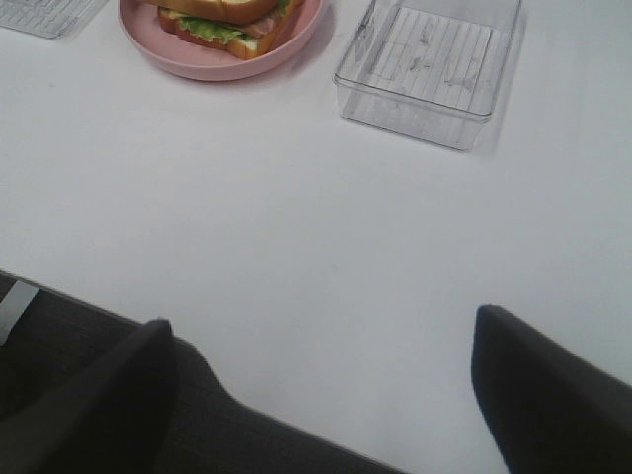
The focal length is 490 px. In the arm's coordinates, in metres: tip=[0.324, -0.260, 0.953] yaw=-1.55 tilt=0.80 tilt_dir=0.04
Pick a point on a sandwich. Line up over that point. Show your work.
Sandwich: pixel (238, 27)
Going straight down, the gripper lands at: (314, 411)
Gap right in the image: about -0.072 m
Gap up in the image: about 0.340 m
Image right, in the arm's axes = (cos(yaw), sin(yaw)) = (cos(-1.55), sin(-1.55)) = (0.021, -1.000)
Image up, in the arm's axes = (-sin(yaw), cos(yaw)) = (1.000, 0.021)
Move = gap right * image right + gap up * image up = -0.072 * (0.021, -1.000) + 0.340 * (1.000, 0.021) = (0.338, 0.079) m
Target = tip + move = (0.324, -0.260) + (0.338, 0.079) = (0.662, -0.181) m
Distance to move = sqrt(0.338^2 + 0.079^2) = 0.347 m
Lined up before the move (within 0.02 m)? 0.347 >= 0.02, so no
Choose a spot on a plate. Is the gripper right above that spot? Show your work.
Plate: pixel (176, 56)
Going straight down, the gripper lands at: (314, 411)
Gap right in the image: about -0.135 m
Gap up in the image: about 0.327 m
Image right, in the arm's axes = (cos(yaw), sin(yaw)) = (cos(-1.55), sin(-1.55)) = (0.021, -1.000)
Image up, in the arm's axes = (-sin(yaw), cos(yaw)) = (1.000, 0.021)
Move = gap right * image right + gap up * image up = -0.135 * (0.021, -1.000) + 0.327 * (1.000, 0.021) = (0.324, 0.142) m
Target = tip + move = (0.324, -0.260) + (0.324, 0.142) = (0.648, -0.118) m
Distance to move = sqrt(0.324^2 + 0.142^2) = 0.354 m
Lined up (within 0.02 m)? 0.354 >= 0.02, so no
